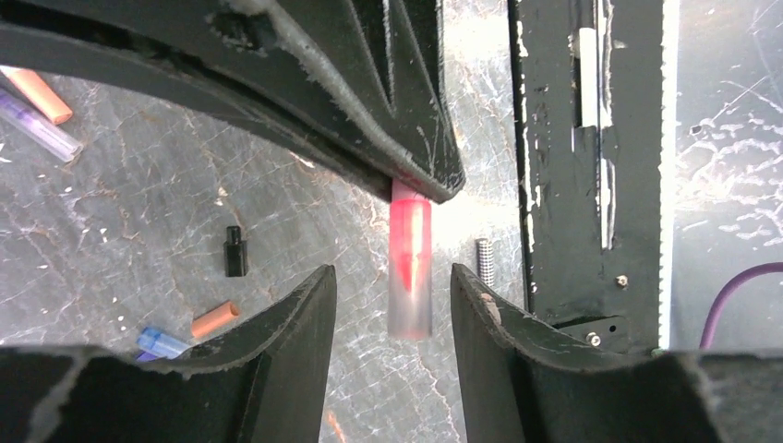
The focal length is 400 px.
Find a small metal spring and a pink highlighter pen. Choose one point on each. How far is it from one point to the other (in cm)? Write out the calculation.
Small metal spring: at (485, 245), depth ≈ 30.3 cm
Pink highlighter pen: at (409, 313), depth ≈ 11.4 cm
Gap in the image plane ≈ 6.4 cm
Depth gap = 30.3 − 11.4 = 18.9 cm
Straight-line distance = √(gap in the image plane² + depth gap²) = √(6.4² + 18.9²) = 20.0 cm
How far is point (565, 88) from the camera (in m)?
0.291
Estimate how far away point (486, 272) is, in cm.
30.6
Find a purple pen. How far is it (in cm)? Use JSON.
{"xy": [33, 126], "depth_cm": 23.1}
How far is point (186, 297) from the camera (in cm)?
27.2
